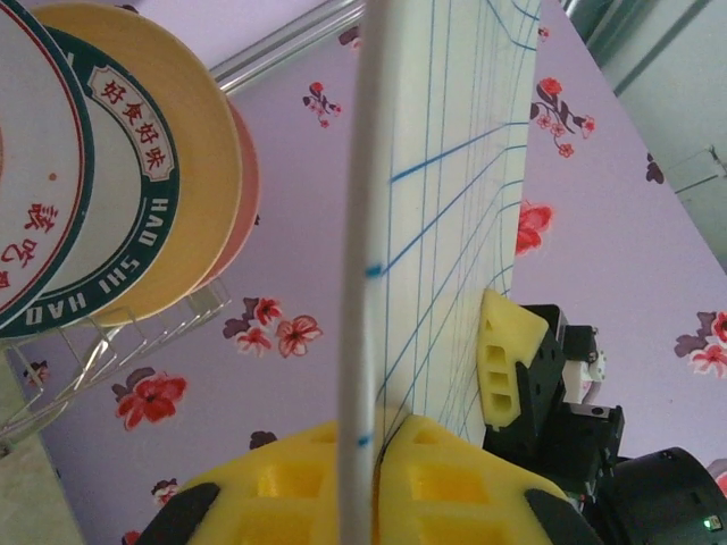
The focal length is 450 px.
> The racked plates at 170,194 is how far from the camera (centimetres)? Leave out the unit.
27.0
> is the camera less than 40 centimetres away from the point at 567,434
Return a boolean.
True
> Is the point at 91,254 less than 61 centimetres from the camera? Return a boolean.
True
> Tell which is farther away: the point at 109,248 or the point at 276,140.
point at 276,140
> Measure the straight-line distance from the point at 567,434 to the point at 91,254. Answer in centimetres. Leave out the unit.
28.0
